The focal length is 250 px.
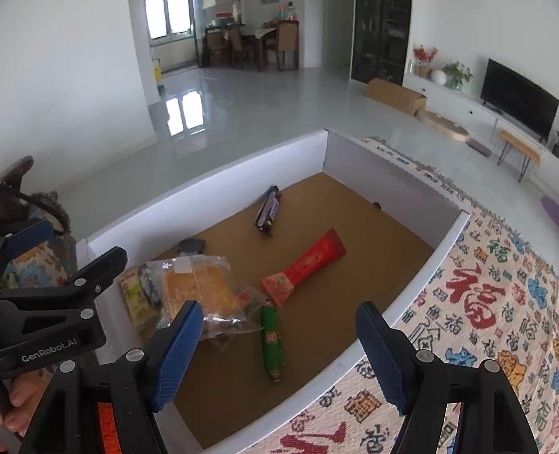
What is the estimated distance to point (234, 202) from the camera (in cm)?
41.1

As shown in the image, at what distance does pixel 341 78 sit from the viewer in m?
3.091

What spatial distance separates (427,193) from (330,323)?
243 millimetres

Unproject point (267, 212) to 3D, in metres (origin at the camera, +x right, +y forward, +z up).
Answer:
(-0.019, 0.403, 0.023)

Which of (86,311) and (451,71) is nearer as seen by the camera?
(86,311)

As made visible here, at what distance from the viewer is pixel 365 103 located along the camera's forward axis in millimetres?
2383

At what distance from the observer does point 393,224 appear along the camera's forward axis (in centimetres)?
40.7

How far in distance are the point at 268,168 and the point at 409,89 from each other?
2.813m

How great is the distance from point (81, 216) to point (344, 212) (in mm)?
1548

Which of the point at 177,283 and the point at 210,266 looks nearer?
the point at 177,283

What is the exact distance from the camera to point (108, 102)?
1.267 meters

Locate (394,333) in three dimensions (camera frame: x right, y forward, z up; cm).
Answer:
(4.6, 8.6, -4.1)

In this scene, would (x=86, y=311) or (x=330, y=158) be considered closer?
(x=86, y=311)

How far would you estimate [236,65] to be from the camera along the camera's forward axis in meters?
3.783

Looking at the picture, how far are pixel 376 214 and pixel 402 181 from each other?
0.259 ft

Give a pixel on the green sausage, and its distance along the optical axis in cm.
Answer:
(271, 341), 26.2 cm

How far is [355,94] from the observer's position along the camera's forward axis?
2.586m

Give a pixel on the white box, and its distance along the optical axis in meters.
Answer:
(206,188), 0.357 meters

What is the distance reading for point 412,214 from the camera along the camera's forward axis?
1.252 ft
